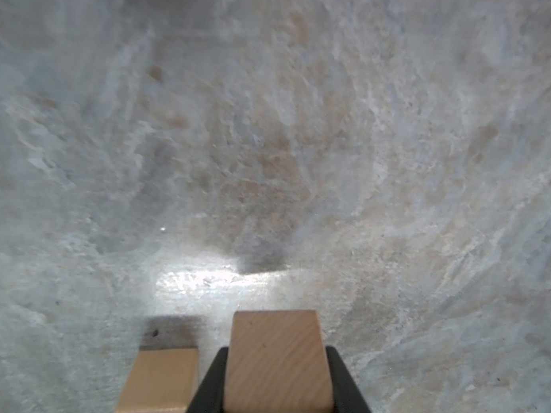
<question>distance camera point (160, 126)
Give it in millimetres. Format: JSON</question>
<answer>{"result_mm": 106}</answer>
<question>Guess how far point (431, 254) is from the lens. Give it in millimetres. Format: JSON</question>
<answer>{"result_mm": 142}</answer>
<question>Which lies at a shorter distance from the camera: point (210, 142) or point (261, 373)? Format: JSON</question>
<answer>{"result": "point (261, 373)"}</answer>
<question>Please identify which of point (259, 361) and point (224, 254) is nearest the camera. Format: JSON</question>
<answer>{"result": "point (259, 361)"}</answer>
